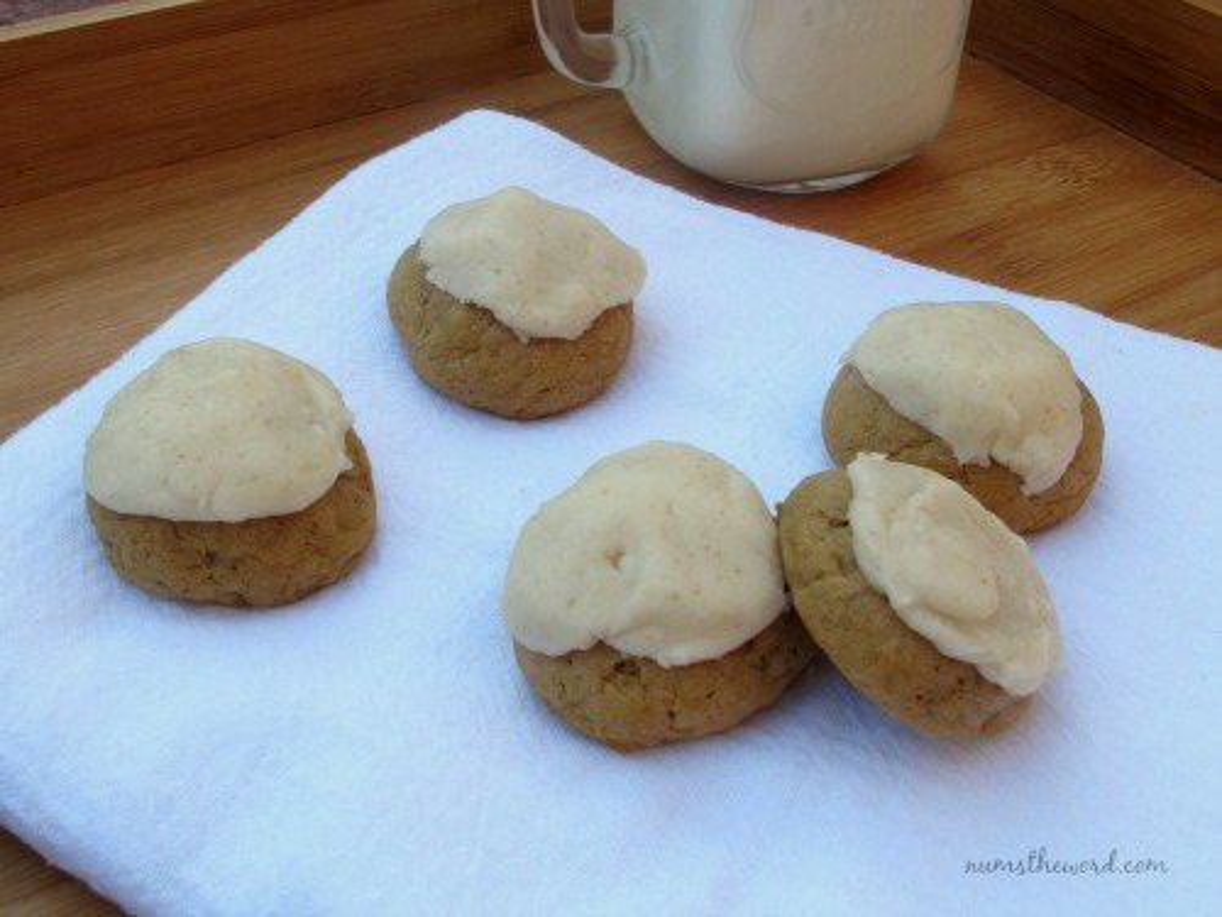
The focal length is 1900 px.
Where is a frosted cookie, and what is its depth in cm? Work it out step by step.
Pixel: (653, 600)
Edges: (626, 451), (680, 737)
Size in pixels = sqrt((680 - 626)**2 + (737 - 451)**2) = 291 px
Actual size ~ 5.4 cm
Depth = focal length * actual size / size in pixels = 1900 * 5.4 / 291 = 35.3 cm
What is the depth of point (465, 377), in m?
0.424
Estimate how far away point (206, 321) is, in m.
0.442
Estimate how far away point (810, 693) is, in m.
0.365
